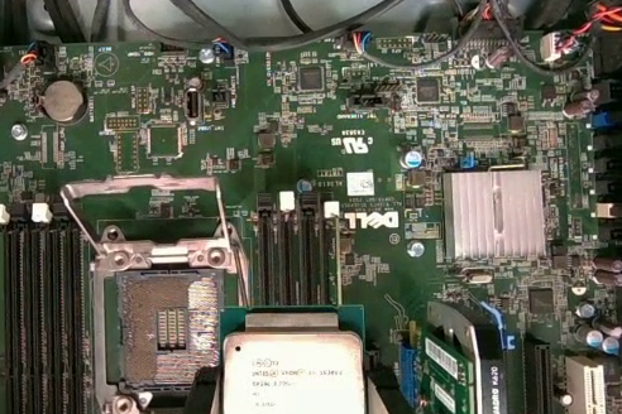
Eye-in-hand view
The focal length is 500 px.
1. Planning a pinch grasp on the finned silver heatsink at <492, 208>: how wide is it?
0.046 meters
